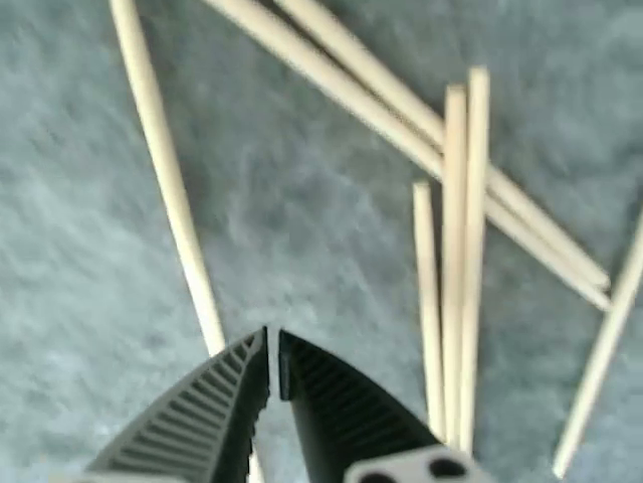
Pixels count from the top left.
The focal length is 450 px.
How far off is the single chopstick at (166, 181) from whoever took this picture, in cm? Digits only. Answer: 11.7
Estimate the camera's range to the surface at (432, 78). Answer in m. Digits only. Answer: 0.111
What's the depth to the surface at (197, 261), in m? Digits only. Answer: 0.132
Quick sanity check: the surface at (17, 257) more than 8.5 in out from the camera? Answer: no
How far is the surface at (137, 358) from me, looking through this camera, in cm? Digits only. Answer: 15.5
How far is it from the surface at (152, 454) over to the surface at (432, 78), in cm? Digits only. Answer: 9.9
